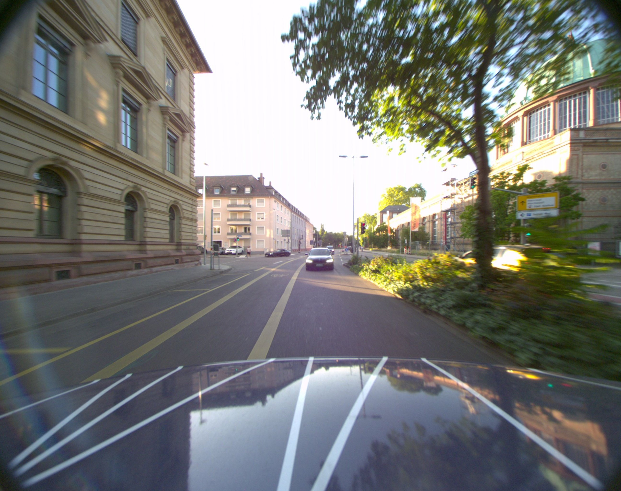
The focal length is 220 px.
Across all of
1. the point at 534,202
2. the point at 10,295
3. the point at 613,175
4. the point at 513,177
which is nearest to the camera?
the point at 10,295

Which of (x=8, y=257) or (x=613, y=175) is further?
(x=613, y=175)

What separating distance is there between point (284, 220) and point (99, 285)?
4226 centimetres

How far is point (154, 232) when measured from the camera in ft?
41.0

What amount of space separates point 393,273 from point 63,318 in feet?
30.8

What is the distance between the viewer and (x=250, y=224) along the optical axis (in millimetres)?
41381

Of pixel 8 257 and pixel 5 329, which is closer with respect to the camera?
pixel 5 329

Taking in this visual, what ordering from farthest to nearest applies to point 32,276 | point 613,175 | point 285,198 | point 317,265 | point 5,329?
1. point 285,198
2. point 613,175
3. point 317,265
4. point 32,276
5. point 5,329

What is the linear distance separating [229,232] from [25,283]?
3707 cm

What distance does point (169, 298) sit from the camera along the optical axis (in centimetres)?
780

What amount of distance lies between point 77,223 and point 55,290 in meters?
2.60

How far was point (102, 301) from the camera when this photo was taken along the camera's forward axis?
6.89 metres

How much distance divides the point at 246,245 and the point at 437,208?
36731mm

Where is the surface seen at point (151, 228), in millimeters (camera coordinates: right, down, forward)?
(-8945, -1088, 12186)

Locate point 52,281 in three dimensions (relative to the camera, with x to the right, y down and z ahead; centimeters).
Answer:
(-869, 113, 731)

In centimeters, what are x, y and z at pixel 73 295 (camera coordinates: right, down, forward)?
(-815, 160, 746)

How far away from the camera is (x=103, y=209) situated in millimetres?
9267

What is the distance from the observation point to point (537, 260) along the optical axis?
370 centimetres

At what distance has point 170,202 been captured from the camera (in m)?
14.0

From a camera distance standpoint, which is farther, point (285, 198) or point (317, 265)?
point (285, 198)

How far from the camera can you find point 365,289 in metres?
8.26

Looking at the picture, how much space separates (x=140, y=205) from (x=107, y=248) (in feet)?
10.6

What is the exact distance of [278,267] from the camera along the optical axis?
57.7 feet
